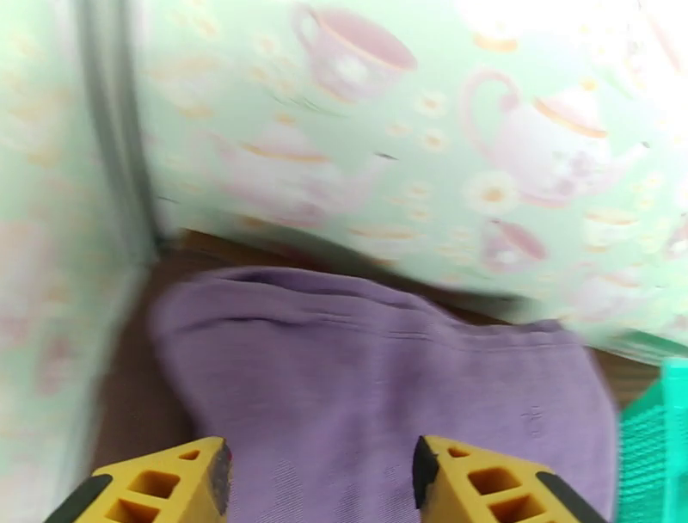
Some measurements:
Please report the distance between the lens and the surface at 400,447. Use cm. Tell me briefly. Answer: 17.6cm, roughly.
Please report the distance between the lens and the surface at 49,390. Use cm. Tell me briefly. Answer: 21.1cm, roughly.
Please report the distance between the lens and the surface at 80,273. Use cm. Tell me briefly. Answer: 24.1cm, roughly.
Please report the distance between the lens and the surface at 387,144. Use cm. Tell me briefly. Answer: 20.6cm, roughly.
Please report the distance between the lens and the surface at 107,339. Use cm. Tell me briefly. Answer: 28.3cm, roughly.
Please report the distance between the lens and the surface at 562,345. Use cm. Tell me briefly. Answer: 21.8cm, roughly.
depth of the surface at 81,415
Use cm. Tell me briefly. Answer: Somewhere near 23.9cm.
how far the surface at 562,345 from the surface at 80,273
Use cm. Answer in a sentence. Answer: I'd say 37.7cm.
